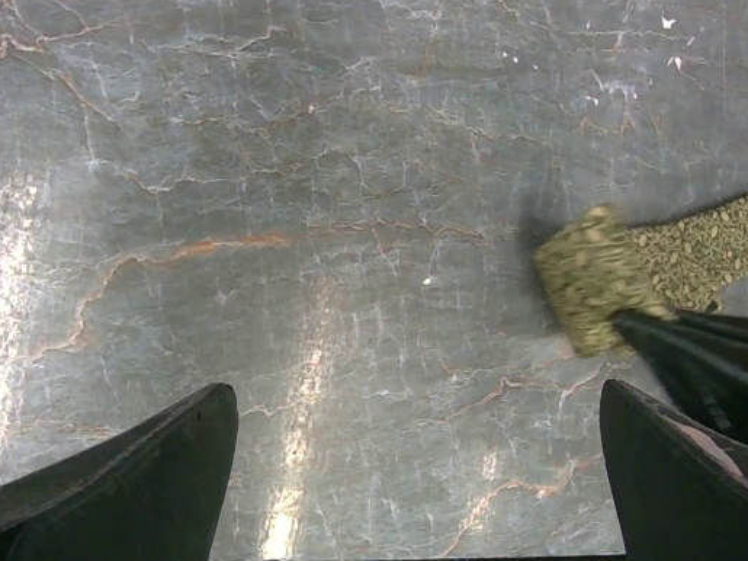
Relative to where the hand is now, is the olive-green patterned fabric necktie near (684, 253) left or right?
=> right
How far must you still advance to be level with the olive-green patterned fabric necktie near (684, 253)? Use millimetres.
=> 212
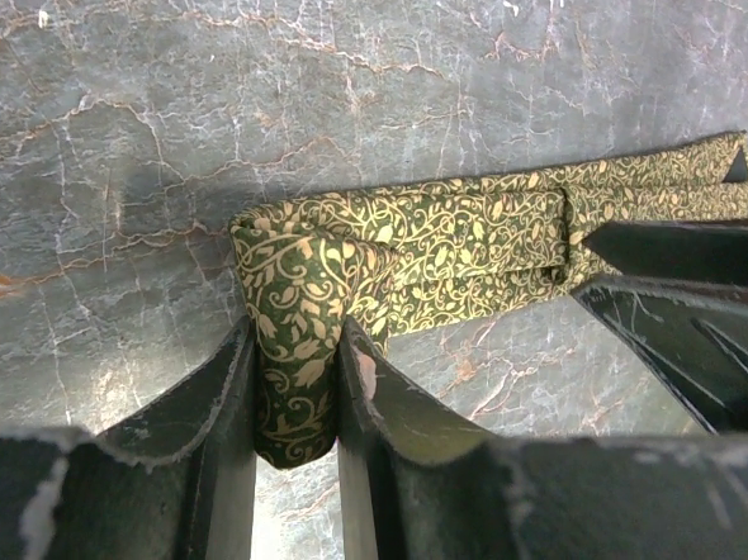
Relative to where the hand is now, is the olive-green vine-patterned fabric necktie near (427, 255) left or right?
=> right
How far must you still advance to be level with the olive-green vine-patterned fabric necktie near (427, 255)? Use millimetres.
=> 45
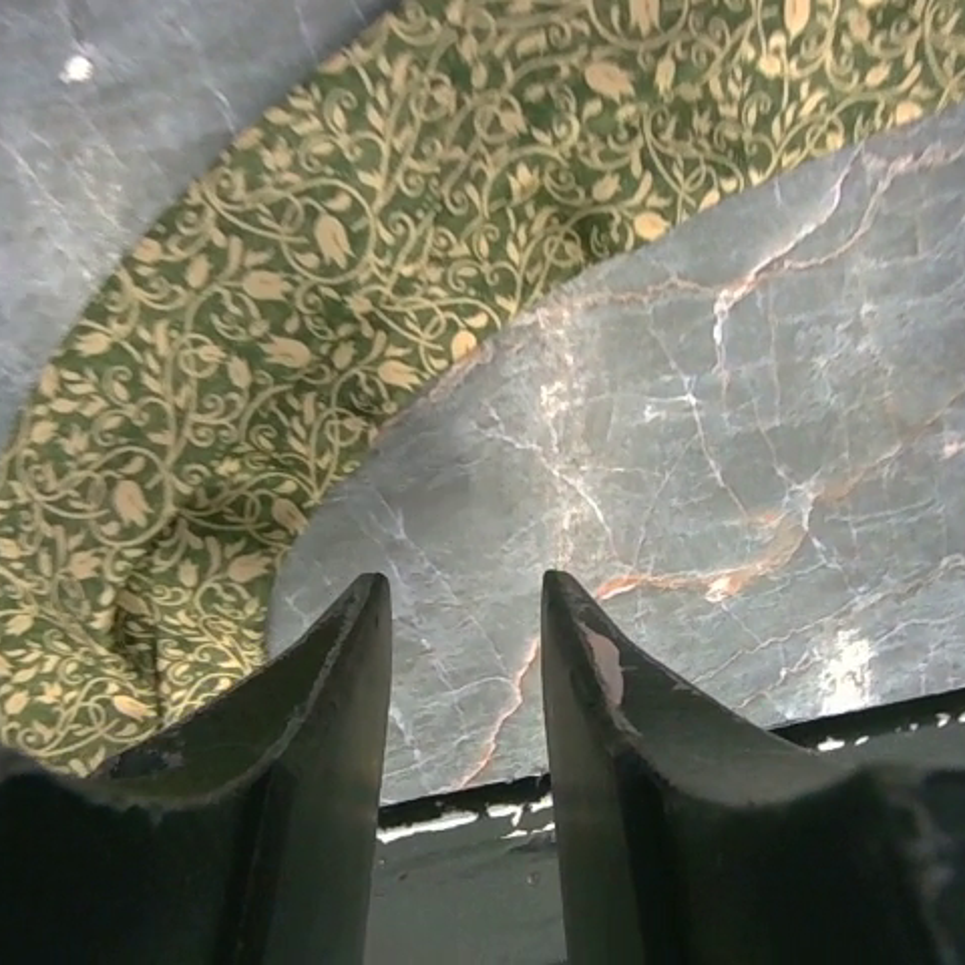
How far must you still advance to be level with the olive-green vine-patterned fabric necktie near (515, 131)? Use millimetres.
=> 57
